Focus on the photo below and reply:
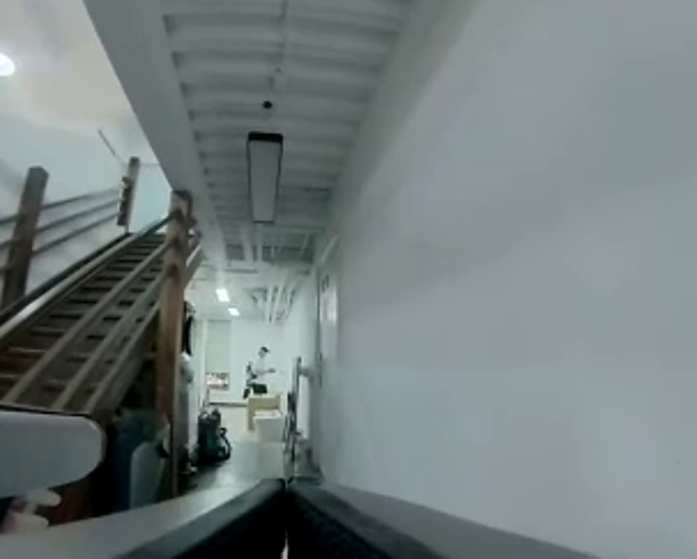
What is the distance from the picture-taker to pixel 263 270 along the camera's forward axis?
12.853 ft

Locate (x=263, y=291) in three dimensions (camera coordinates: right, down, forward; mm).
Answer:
(-1005, 132, 3988)

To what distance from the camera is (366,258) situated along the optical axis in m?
2.168

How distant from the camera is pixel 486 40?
93.2 cm

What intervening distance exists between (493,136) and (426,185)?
0.442 meters

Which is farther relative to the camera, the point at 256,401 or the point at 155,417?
the point at 256,401

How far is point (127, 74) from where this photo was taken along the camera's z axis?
4.700 feet

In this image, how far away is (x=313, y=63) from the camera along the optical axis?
71.29 inches

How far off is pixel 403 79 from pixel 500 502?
175.5cm

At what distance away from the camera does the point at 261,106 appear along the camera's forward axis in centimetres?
211.4

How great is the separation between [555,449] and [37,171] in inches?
157.08

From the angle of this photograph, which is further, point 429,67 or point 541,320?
point 429,67

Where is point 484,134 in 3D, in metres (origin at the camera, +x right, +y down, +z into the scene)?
(0.410, -0.431, 0.987)

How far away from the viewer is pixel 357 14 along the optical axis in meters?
1.518

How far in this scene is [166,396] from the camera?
2180 millimetres

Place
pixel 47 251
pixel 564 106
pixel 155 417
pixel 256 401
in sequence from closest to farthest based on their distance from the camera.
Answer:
pixel 564 106, pixel 155 417, pixel 47 251, pixel 256 401

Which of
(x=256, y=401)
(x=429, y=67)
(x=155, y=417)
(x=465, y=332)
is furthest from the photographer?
(x=256, y=401)

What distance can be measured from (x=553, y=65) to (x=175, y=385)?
2720 millimetres

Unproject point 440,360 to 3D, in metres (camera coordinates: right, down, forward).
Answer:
(0.325, 0.277, 1.183)

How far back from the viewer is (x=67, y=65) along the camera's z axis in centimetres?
207.8

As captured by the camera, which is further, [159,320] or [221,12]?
[159,320]

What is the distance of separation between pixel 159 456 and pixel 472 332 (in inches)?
74.43

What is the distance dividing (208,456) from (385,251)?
2.925 meters
